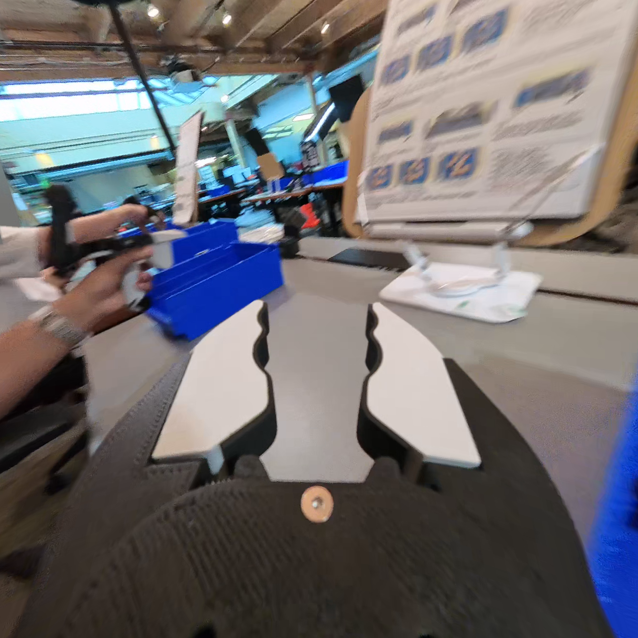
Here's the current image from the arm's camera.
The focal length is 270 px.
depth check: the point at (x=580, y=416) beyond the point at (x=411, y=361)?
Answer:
yes
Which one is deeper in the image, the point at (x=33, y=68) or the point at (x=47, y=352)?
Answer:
the point at (x=33, y=68)
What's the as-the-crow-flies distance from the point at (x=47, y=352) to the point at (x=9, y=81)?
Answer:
660.9 centimetres
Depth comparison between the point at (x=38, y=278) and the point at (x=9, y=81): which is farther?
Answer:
the point at (x=9, y=81)
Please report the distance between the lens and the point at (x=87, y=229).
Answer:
38.9 centimetres
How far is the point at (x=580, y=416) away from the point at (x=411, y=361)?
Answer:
27.6 centimetres
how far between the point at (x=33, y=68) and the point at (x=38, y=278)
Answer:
624.8 centimetres
